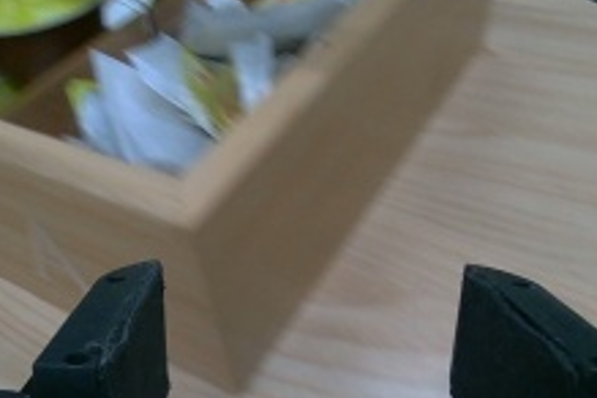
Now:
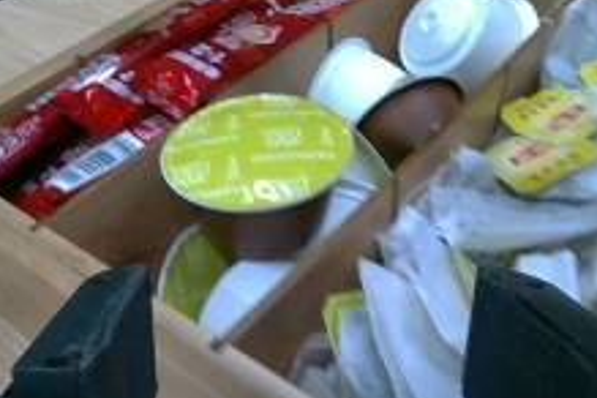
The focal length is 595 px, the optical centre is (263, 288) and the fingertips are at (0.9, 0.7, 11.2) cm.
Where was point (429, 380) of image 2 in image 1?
[144, 123]
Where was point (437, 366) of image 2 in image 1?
[154, 115]
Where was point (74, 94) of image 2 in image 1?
out of view
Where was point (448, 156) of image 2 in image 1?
out of view
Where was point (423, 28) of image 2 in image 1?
out of view
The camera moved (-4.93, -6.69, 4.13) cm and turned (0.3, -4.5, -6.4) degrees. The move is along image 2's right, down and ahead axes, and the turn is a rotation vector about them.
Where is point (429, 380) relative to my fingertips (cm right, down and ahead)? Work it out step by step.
Same point in image 1: (144, 123)
Lens distortion: small
Without the rotation = (144, 123) rotated by (-0.3, 4.5, 6.4) degrees = (211, 119)
Shift in y = 119 - 380 = -261 px
Pixels from centre = 119 - 288 = -169 px
Depth = (focal length * move down - pixels from centre * move ahead) / shift = (595 * (-6.69) - (-169) * 4.13) / (-261) = (-3980.55 - (-697.97)) / (-261) = -3282.58 / (-261) = 12.6 cm
Right of the camera = (x - centre x) * depth / focal length = (429 - 263) * 12.6 / 595 = 3.5 cm
Down from the camera = (y - centre y) * depth / focal length = (380 - 288) * 12.6 / 595 = 1.9 cm
Offset = (right, down, depth) - fingertips = (3.5, 1.9, 12.6) - (0.9, 0.7, 11.2) = (2.6, 1.2, 1.4) cm
Would the fingertips close on that exact spot? maybe
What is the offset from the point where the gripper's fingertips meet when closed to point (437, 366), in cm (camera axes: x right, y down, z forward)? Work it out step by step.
Same point in image 1: (154, 115)
Lens distortion: small
Without the rotation = (154, 115) rotated by (-0.3, 4.5, 6.4) degrees = (221, 112)
Shift in y = 112 - 366 = -254 px
Pixels from centre = 112 - 288 = -176 px
Depth = (focal length * move down - pixels from centre * move ahead) / shift = (595 * (-6.69) - (-176) * 4.13) / (-254) = (-3980.55 - (-726.88)) / (-254) = -3253.67 / (-254) = 12.8 cm
Right of the camera = (x - centre x) * depth / focal length = (437 - 263) * 12.8 / 595 = 3.7 cm
Down from the camera = (y - centre y) * depth / focal length = (366 - 288) * 12.8 / 595 = 1.7 cm
Offset = (right, down, depth) - fingertips = (3.7, 1.7, 12.8) - (0.9, 0.7, 11.2) = (2.8, 1.0, 1.6) cm
Would the fingertips close on that exact spot? maybe
